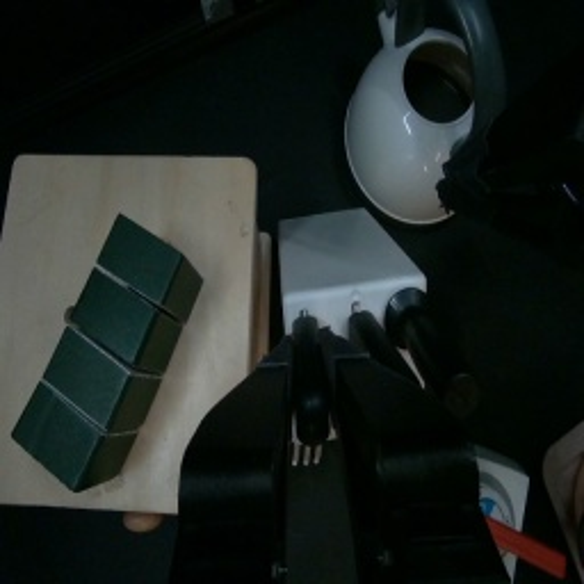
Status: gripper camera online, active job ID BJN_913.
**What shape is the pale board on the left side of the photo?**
It is a rectangle with rounded corners.

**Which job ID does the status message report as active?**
The active job ID is BJN_913.

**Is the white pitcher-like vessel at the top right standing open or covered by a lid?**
Standing open

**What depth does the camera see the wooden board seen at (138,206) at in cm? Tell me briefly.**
From the viewpoint of this photo, the wooden board seen at (138,206) is 20.0cm away.

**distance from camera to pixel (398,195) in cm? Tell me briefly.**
The camera sees pixel (398,195) at a depth of 27.6cm.

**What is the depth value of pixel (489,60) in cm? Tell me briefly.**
In camera coordinates, pixel (489,60) has a depth of 20.9cm.

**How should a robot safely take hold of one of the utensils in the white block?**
Grip it firmly by its black handle and draw it straight out of the block.

